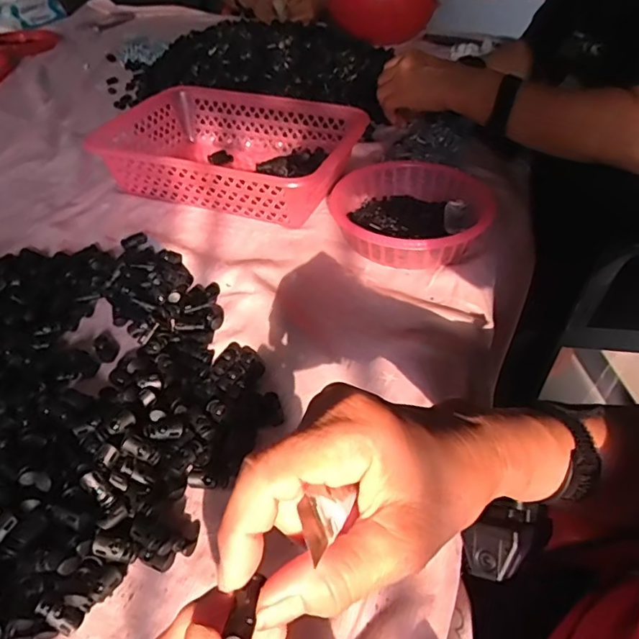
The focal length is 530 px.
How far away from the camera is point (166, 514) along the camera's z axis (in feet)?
1.155

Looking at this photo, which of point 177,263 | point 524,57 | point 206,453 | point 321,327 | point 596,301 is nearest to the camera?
point 206,453

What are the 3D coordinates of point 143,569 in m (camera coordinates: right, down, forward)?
(-0.110, 0.157, 0.331)

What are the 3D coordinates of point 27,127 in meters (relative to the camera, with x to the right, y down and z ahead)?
(-0.445, -0.293, 0.806)

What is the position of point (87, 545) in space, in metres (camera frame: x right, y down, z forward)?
(-0.142, 0.138, 0.323)

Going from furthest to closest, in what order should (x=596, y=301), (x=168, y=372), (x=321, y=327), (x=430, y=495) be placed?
(x=596, y=301), (x=321, y=327), (x=168, y=372), (x=430, y=495)

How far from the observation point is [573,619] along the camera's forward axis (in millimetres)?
324

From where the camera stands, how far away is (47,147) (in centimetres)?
76.5

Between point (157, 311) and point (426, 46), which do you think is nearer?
point (157, 311)

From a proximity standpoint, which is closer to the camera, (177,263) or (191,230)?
(177,263)

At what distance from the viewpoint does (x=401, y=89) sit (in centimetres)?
69.7

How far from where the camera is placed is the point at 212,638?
181 mm

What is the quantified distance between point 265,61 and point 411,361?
617mm

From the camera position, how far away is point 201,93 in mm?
722

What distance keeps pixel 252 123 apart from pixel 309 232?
8.89 inches

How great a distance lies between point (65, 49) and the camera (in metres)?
1.054

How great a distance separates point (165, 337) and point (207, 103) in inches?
16.10

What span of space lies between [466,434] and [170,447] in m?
0.223

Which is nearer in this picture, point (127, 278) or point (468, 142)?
point (127, 278)

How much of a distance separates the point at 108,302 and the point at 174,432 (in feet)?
0.641

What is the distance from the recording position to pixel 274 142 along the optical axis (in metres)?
0.726

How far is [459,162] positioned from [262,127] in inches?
10.73

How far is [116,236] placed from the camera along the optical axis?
1.941 ft
